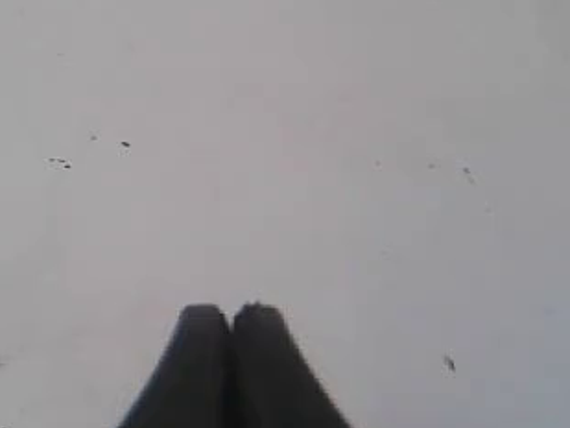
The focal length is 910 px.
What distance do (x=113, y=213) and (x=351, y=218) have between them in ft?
0.263

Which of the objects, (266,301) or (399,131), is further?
(399,131)

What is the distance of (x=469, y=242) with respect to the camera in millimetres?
303

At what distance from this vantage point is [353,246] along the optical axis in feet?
0.982

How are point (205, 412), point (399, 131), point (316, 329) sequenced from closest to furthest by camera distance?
point (205, 412) → point (316, 329) → point (399, 131)

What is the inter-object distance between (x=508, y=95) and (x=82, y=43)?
0.170 m

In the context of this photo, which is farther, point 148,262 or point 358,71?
point 358,71

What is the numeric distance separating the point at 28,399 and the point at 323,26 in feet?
0.645

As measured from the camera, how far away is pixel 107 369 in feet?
0.872

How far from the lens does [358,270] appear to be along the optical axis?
0.293 m

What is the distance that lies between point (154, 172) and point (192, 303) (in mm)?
58

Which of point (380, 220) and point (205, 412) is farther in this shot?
point (380, 220)

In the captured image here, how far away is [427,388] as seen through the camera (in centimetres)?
26.7

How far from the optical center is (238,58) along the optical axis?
0.360 metres

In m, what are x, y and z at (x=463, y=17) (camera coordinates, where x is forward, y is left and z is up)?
(0.385, -0.075, 0.083)

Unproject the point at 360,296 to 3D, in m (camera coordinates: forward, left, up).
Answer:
(0.287, -0.023, -0.025)

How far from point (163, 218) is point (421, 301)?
88 mm

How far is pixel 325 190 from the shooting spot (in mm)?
315

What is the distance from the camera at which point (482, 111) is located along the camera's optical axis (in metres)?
0.346

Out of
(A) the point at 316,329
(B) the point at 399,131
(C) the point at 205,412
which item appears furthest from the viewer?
(B) the point at 399,131

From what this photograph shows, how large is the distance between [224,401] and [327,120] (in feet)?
0.827

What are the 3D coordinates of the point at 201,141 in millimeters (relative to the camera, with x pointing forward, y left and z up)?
(329, 30, 27)

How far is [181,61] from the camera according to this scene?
14.09 inches
